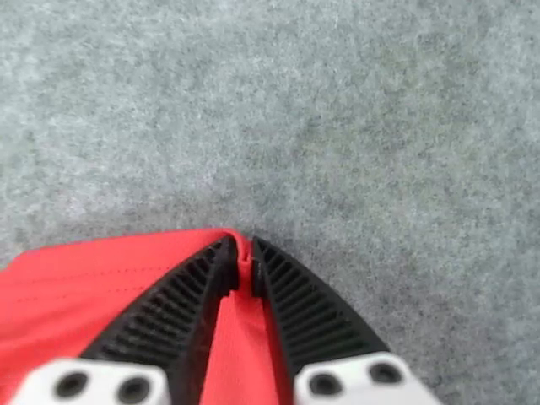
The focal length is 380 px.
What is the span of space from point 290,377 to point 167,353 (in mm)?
26

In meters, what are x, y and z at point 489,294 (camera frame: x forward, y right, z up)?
(0.139, 0.081, -0.035)

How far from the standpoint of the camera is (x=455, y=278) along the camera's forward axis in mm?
139

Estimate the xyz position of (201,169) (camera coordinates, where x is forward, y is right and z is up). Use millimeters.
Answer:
(136, -23, 10)

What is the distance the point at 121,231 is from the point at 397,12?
0.406 feet

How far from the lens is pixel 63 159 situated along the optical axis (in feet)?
0.446

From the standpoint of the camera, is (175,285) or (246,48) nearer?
(175,285)

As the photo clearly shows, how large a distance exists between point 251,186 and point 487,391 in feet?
0.378

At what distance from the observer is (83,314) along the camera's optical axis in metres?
0.128

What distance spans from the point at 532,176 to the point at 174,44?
5.32 inches

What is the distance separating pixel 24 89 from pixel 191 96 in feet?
0.192

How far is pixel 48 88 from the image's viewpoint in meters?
0.135

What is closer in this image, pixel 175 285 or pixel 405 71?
pixel 175 285

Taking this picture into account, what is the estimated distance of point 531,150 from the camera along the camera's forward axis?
13.6 cm

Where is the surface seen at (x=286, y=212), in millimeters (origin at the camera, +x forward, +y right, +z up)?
(137, 8, -5)

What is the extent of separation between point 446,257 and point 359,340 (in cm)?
7.2

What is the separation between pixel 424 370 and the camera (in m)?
0.141

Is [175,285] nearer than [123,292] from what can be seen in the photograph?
Yes

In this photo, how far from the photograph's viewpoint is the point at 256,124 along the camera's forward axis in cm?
13.5

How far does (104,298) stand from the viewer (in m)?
0.128

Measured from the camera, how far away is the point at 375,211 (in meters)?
0.137
